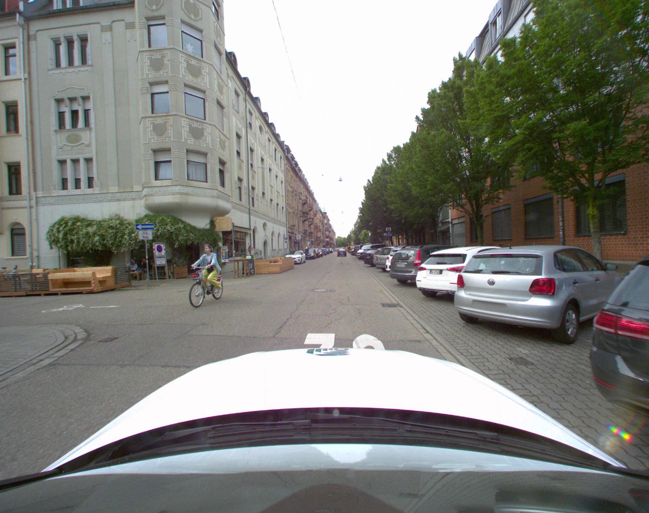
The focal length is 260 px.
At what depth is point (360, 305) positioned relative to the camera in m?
7.16

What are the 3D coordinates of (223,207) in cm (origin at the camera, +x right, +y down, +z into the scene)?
(-640, -309, 1634)

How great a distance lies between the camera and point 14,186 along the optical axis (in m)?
16.1

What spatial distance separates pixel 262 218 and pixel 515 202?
2140 cm

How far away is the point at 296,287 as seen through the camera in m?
10.2

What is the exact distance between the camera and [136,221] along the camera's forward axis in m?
14.3

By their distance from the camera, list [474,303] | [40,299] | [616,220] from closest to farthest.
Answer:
[474,303]
[40,299]
[616,220]

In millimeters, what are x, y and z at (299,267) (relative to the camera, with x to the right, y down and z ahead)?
(-2146, 924, 22310)

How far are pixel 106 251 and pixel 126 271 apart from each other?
3650mm

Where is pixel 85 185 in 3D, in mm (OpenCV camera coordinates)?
(-14356, -4200, 15416)

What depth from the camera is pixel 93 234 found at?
13846 millimetres

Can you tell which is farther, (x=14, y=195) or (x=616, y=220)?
(x=14, y=195)

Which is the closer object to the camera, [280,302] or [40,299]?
[280,302]

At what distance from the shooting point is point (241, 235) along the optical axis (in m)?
22.0

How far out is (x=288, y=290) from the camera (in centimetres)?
976

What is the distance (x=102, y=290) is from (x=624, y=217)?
22706mm

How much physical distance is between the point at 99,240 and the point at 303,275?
11058 millimetres

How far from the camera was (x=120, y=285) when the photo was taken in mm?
12453

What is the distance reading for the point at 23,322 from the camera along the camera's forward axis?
6347 mm

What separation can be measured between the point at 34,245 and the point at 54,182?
13.1ft

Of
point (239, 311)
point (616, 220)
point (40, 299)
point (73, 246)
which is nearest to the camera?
point (239, 311)

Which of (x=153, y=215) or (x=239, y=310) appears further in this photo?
(x=153, y=215)

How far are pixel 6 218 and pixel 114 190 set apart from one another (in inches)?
290
